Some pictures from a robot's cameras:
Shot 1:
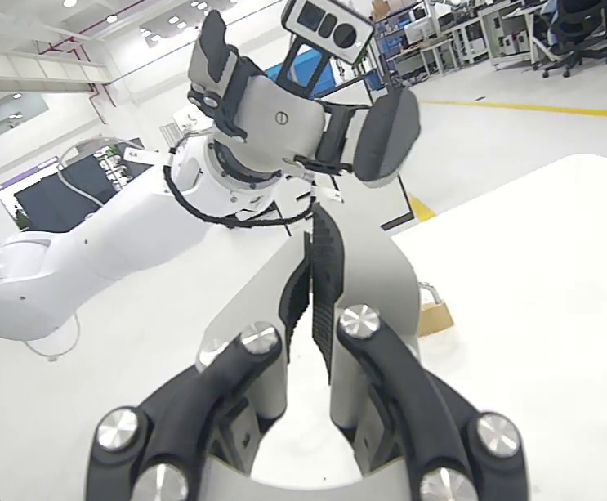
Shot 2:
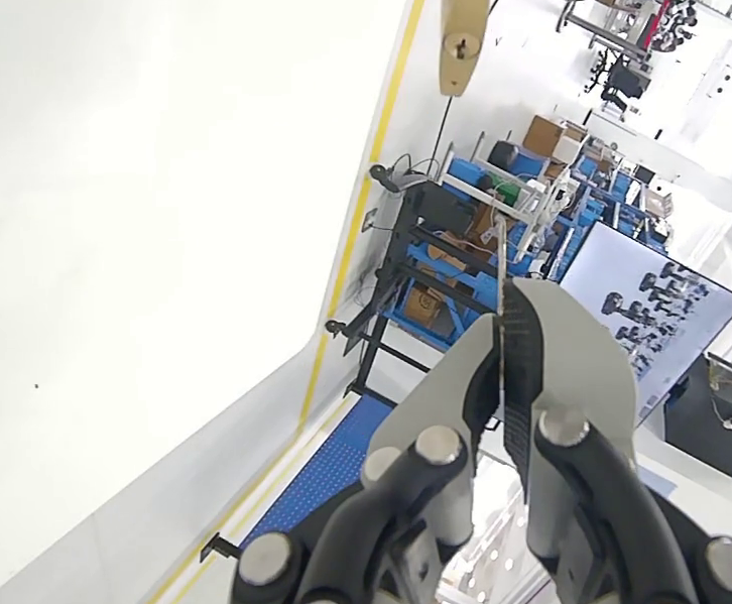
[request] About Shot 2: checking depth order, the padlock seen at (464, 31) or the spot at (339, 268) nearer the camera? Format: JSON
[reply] {"value": "padlock seen at (464, 31)"}
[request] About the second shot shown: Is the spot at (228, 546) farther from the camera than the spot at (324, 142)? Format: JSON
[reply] {"value": true}
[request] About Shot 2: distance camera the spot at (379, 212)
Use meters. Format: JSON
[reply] {"value_m": 2.63}
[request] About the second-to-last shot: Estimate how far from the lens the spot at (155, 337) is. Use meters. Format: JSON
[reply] {"value_m": 2.51}
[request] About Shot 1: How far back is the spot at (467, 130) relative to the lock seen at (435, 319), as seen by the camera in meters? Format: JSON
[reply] {"value_m": 3.11}
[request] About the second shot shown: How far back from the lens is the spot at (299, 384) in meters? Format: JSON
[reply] {"value_m": 2.98}
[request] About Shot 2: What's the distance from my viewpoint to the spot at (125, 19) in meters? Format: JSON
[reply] {"value_m": 0.25}
